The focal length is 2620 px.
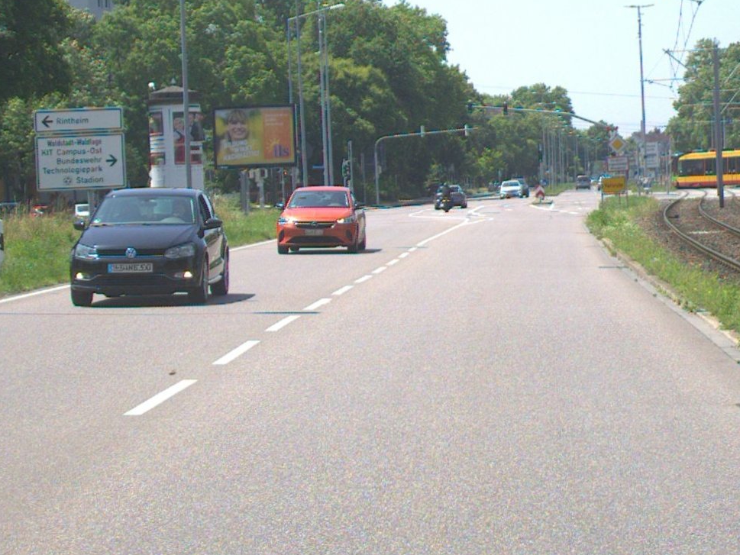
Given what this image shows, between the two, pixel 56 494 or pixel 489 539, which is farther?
pixel 56 494

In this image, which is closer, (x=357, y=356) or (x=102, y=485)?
(x=102, y=485)

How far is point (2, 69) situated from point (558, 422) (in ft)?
197

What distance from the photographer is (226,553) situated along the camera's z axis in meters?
10.8

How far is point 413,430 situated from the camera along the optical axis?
16146 mm

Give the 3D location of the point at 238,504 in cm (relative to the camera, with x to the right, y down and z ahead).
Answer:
(-62, 106, 1237)

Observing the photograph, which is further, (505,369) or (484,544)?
(505,369)

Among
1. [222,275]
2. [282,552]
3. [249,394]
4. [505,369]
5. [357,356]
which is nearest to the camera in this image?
[282,552]

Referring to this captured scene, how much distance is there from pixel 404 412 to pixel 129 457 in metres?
3.22

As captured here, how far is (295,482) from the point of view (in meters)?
13.3

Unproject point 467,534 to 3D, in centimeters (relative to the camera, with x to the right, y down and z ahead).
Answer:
(42, 109, 1117)

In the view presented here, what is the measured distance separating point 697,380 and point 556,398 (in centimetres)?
202

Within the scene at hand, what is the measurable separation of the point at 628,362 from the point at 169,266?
11.9 m

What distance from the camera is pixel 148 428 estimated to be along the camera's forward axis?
53.2 feet

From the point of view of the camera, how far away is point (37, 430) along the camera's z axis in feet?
53.4

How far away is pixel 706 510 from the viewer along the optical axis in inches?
478

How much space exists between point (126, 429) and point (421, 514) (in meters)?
4.72

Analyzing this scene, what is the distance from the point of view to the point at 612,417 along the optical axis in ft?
55.7

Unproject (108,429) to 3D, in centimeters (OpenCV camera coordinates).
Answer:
(-162, 93, 1635)

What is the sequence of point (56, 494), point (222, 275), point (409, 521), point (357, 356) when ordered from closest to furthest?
point (409, 521) < point (56, 494) < point (357, 356) < point (222, 275)

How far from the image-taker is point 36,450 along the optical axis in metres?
15.1

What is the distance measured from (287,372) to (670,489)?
8.17 metres

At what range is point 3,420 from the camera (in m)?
17.0
